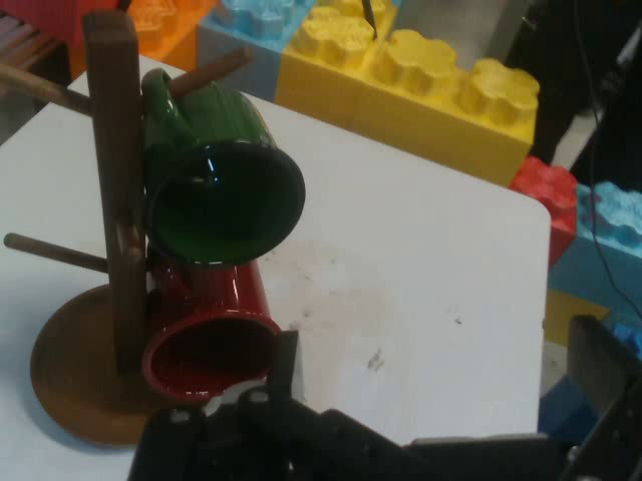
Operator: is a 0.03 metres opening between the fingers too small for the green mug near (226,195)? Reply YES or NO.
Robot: YES
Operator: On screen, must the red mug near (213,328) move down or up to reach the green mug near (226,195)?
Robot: Up
